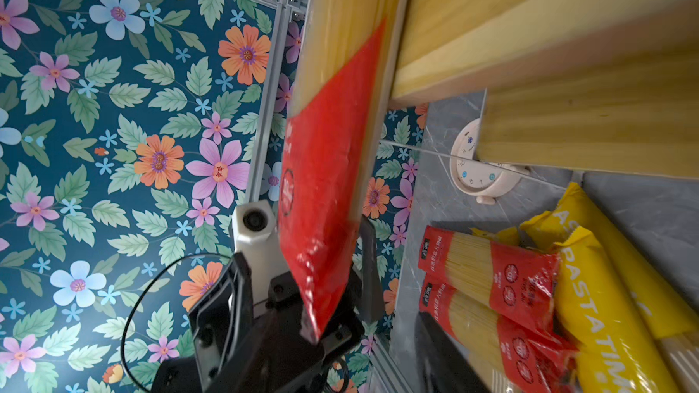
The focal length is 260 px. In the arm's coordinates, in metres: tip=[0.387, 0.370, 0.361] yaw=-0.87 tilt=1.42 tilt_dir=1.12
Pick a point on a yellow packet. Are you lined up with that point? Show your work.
Yellow packet: pixel (627, 382)
Going straight down, the gripper lands at: (340, 323)
Offset right in the image ≈ -0.084 m (measured parallel to the ground, though from here the point appears right of the landing spot)
Offset up in the image ≈ -0.016 m
Image right, in the arm's axes = (cos(yaw), sin(yaw)) = (cos(-0.87), sin(-0.87)) = (0.645, -0.764)
Image up, in the arm's axes = (-sin(yaw), cos(yaw)) = (0.764, 0.645)
Move = offset right × image right + offset up × image up = -0.084 × (0.645, -0.764) + (-0.016) × (0.764, 0.645) = (-0.066, 0.054) m
New position = tip + move = (0.387, 0.370) + (-0.066, 0.054) = (0.321, 0.424) m
Length of the move = √((-0.066)² + 0.054²) = 0.085 m
Lined up (within 0.02 m)? 0.085 ≥ 0.02, so no
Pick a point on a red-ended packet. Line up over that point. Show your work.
Red-ended packet: pixel (534, 360)
Going straight down, the gripper lands at: (340, 323)
Offset right in the image ≈ -0.147 m (measured parallel to the ground, though from here the point appears right of the landing spot)
Offset up in the image ≈ 0.005 m (measured parallel to the ground, though from here the point appears below the landing spot)
Image right, in the arm's axes = (cos(yaw), sin(yaw)) = (cos(-0.87), sin(-0.87)) = (0.645, -0.764)
Image up, in the arm's axes = (-sin(yaw), cos(yaw)) = (0.764, 0.645)
Move = offset right × image right + offset up × image up = -0.147 × (0.645, -0.764) + 0.005 × (0.764, 0.645) = (-0.091, 0.116) m
New position = tip + move = (0.387, 0.370) + (-0.091, 0.116) = (0.296, 0.486) m
Length of the move = √((-0.091)² + 0.116²) = 0.147 m
Already lined up (within 0.02 m)? 0.147 ≥ 0.02, so no
